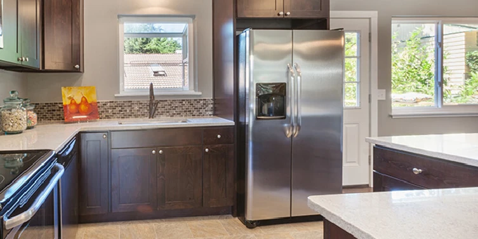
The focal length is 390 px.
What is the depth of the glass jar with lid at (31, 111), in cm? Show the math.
Opposite edges: (28, 99), (32, 128)
Physical size: about 22.9 cm
Apparent size = sqrt((32 - 28)^2 + (128 - 99)^2) = 29 px
Depth = focal length * physical size / apparent size = 390 * 22.9 / 29 = 308.0 cm
